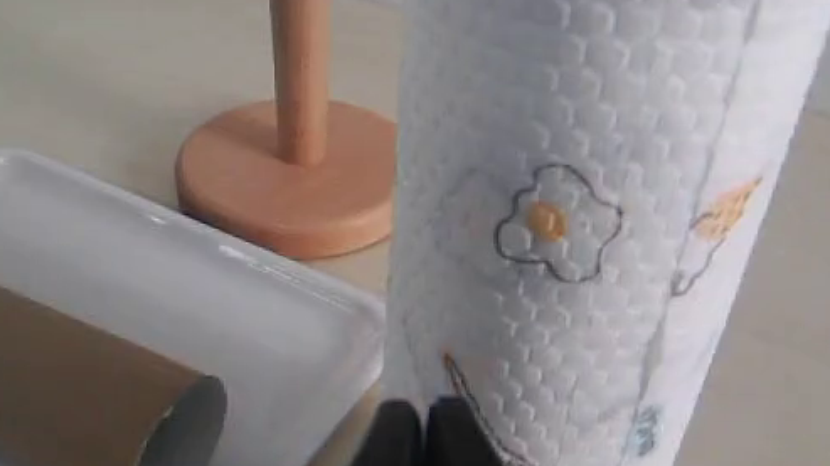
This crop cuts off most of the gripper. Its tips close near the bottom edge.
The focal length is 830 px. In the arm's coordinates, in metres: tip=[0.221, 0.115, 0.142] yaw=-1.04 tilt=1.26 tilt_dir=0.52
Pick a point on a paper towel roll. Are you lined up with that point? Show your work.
Paper towel roll: at (620, 27)
Where the gripper would land if it went straight down: below the image
Offset right in the image ≈ 0.027 m
Offset up in the image ≈ 0.046 m
Image right, in the arm's axes = (cos(yaw), sin(yaw)) = (cos(-1.04), sin(-1.04)) = (0.506, -0.862)
Image up, in the arm's axes = (-sin(yaw), cos(yaw)) = (0.862, 0.506)
Move = offset right × image right + offset up × image up = 0.027 × (0.506, -0.862) + 0.046 × (0.862, 0.506) = (0.053, 0.000) m
Target = tip + move = (0.221, 0.115) + (0.053, 0.000) = (0.274, 0.115) m
Length of the move = √(0.053² + 0.000²) = 0.053 m
Lined up (within 0.02 m)? 0.053 ≥ 0.02, so no
